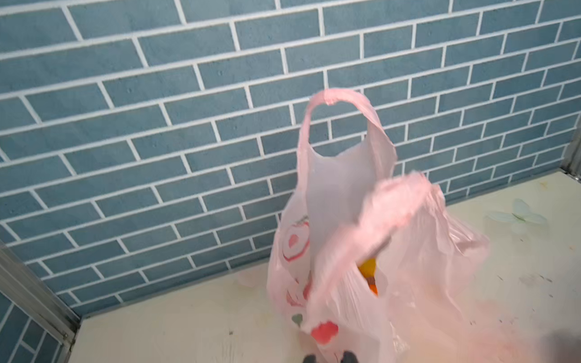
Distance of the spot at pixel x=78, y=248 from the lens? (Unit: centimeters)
58
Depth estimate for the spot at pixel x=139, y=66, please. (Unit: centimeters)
45
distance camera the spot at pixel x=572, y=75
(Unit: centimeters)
59
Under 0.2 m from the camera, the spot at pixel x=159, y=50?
No
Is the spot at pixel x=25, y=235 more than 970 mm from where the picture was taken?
No
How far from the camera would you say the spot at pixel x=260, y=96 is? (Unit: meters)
0.49
